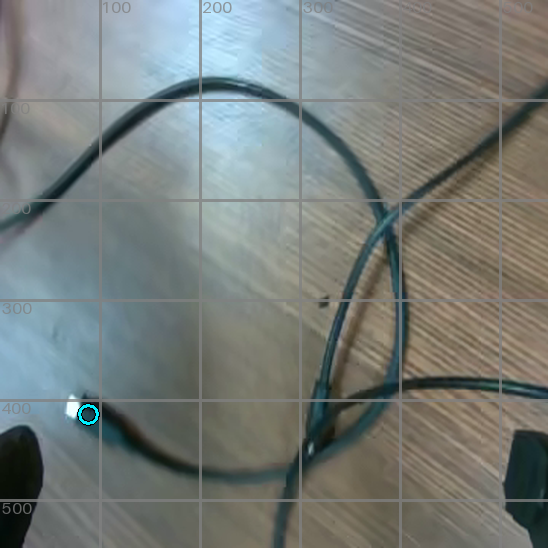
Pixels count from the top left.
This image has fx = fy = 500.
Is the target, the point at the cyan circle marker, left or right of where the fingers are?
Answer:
The point at the cyan circle marker lies to the gripper's left.
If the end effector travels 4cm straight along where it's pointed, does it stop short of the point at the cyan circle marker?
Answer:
yes
